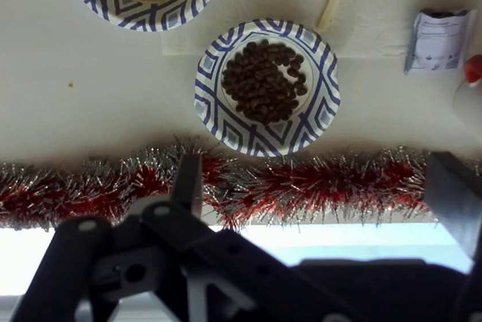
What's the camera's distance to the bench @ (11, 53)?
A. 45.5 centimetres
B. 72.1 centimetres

A. 45.5 centimetres

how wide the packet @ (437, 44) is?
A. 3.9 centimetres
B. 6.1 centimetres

B. 6.1 centimetres

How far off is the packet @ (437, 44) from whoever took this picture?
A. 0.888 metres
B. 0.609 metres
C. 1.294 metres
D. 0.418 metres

D. 0.418 metres

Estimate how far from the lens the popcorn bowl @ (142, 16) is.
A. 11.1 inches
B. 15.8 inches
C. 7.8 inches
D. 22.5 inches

B. 15.8 inches

